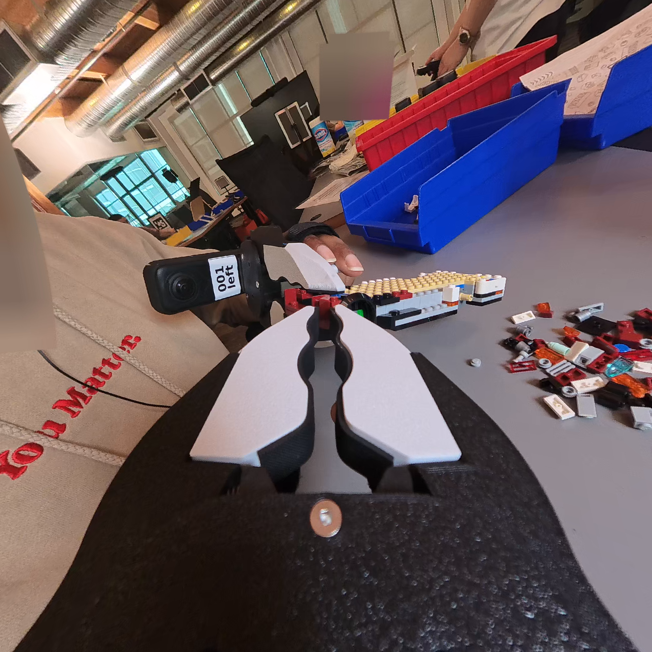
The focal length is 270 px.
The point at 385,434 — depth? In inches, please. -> 2.7 inches
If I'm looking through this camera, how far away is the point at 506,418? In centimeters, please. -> 19.7 centimeters
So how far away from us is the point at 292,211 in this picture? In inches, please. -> 45.5 inches
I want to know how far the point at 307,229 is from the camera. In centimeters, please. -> 21.5 centimeters
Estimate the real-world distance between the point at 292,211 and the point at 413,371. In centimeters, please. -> 119.0 centimeters
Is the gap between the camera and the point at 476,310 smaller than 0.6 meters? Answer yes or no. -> yes
